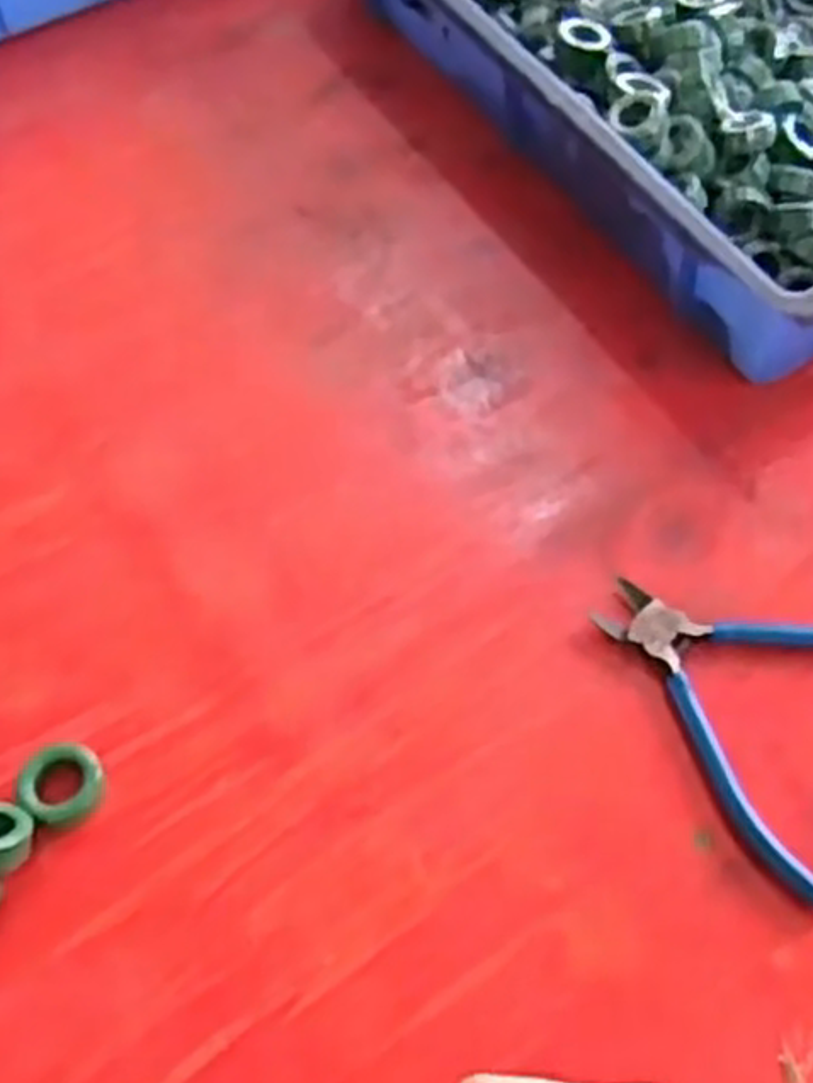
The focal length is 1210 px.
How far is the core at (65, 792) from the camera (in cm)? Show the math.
Edges: (14, 788), (104, 787)
Actual span ≈ 3.5 cm
Span in pixels = √((104 − 14)² + (788 − 787)²) = 90 px
Distance = focal length × actual span ÷ span in pixels = 1210 × 3.5 ÷ 90 = 47.1 cm
